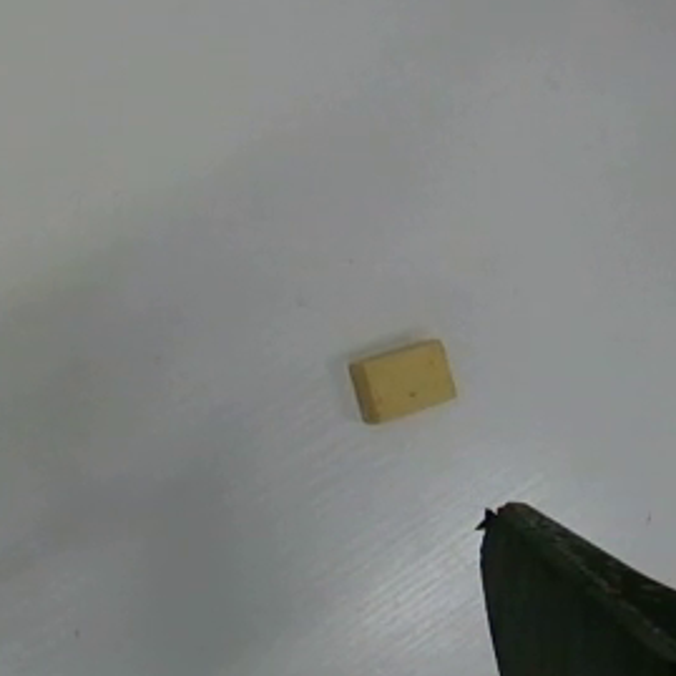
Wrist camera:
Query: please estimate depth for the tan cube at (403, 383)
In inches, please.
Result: approx. 13.4 in
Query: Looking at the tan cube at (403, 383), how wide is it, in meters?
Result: approx. 0.022 m
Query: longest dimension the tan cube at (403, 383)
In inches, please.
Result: approx. 1.4 in
